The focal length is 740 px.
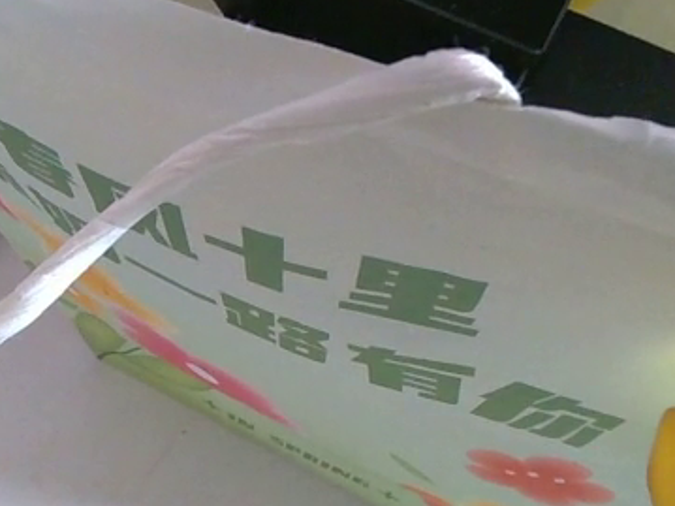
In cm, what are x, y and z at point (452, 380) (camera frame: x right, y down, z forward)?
(2.2, 2.4, 14.8)

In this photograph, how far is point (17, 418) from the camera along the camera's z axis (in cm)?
31.0

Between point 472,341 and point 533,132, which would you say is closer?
point 533,132

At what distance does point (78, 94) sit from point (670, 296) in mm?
88

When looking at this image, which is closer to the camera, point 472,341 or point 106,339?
point 472,341

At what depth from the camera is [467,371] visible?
14.2 centimetres

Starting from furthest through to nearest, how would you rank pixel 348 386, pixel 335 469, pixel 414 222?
pixel 335 469
pixel 348 386
pixel 414 222

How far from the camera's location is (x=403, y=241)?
0.110 m

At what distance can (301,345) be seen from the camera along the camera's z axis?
166 millimetres

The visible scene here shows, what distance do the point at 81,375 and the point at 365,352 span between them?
20.8 centimetres

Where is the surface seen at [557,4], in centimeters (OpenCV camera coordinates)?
(2.7, -3.1, 9.1)

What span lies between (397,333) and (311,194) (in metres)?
0.040

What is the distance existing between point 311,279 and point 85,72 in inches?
2.12

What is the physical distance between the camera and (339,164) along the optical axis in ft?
0.328

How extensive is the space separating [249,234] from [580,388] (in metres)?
0.062

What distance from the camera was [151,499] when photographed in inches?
11.63

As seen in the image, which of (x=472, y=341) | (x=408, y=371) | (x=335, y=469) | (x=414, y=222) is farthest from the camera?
(x=335, y=469)

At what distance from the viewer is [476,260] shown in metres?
0.107

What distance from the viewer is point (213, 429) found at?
311 mm

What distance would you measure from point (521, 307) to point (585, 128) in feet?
0.125

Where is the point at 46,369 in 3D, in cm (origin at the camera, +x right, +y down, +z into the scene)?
(-12.8, 5.1, 32.2)

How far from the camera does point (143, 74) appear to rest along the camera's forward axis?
96 millimetres
